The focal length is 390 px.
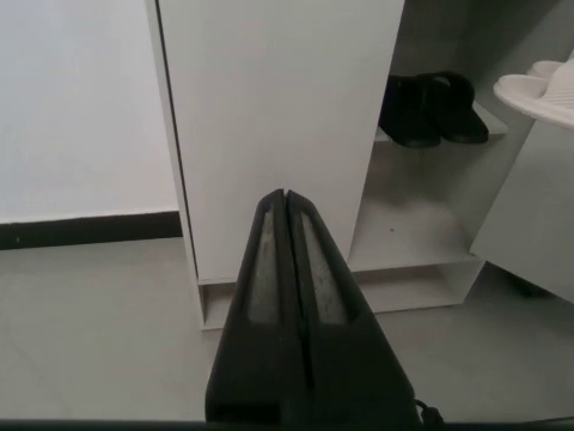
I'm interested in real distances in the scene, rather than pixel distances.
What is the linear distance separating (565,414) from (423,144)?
506 mm

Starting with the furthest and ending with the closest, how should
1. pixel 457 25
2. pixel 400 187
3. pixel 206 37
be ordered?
pixel 400 187, pixel 457 25, pixel 206 37

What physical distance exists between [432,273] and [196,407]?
549 mm

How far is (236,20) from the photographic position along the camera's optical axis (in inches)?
15.19

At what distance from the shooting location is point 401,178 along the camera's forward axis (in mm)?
886

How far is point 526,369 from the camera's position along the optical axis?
2.445 ft

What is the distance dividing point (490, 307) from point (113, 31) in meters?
0.89

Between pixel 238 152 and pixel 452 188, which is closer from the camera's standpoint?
pixel 238 152

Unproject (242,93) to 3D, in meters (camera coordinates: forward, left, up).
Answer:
(0.437, 0.051, 0.136)

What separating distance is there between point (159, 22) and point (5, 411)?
66.4cm

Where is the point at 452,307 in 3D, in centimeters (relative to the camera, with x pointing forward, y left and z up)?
(83.2, -33.8, -18.9)

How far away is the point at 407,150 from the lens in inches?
35.23

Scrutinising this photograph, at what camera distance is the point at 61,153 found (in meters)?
0.74

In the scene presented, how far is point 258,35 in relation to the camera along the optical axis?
15.78 inches

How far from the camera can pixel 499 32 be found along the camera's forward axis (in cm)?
64.4

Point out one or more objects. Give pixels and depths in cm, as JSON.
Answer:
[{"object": "bottom shelf", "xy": [410, 234], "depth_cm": 76.4}, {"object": "black slippers", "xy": [432, 108], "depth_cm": 63.8}]

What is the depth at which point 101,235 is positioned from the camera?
865 mm

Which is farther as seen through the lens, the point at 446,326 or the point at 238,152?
the point at 446,326
